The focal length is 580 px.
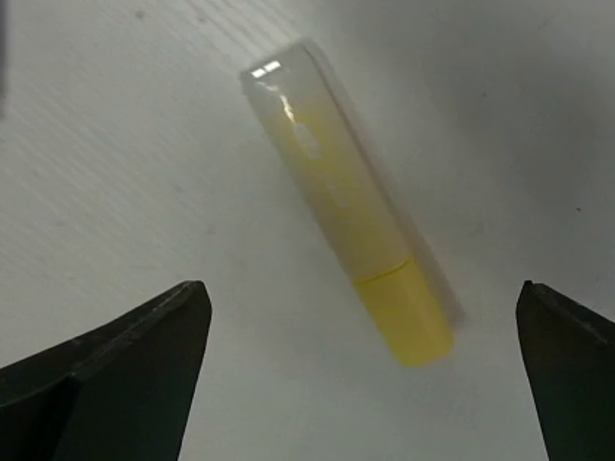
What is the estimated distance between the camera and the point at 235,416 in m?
0.265

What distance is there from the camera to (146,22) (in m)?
0.191

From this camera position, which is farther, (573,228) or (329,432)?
(329,432)

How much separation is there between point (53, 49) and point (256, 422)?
17.2 cm

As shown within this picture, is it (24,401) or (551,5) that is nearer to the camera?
(24,401)

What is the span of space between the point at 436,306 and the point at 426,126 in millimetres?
64

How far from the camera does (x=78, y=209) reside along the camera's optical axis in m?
0.230

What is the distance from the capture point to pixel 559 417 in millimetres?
111

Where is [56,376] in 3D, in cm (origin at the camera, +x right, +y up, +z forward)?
(-3.6, -2.1, 8.8)

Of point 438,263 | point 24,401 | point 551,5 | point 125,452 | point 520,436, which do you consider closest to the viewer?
point 24,401

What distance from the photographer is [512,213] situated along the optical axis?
0.194 meters

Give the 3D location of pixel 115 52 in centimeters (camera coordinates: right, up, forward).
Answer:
(-6.4, 6.0, 19.7)

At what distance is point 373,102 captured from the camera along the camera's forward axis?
18.6 centimetres

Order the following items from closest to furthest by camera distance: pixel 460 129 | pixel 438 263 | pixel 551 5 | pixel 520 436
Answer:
1. pixel 551 5
2. pixel 460 129
3. pixel 438 263
4. pixel 520 436

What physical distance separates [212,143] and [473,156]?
90mm

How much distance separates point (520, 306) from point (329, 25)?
0.336 ft

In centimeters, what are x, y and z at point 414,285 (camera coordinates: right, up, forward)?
(3.7, -1.9, 19.9)

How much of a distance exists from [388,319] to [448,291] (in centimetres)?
2.6

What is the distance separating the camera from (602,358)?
0.090m

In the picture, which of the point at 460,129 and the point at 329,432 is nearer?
the point at 460,129

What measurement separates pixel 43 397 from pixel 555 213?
0.166 meters

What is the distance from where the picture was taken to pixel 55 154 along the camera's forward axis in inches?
8.68

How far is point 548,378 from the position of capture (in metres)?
0.118
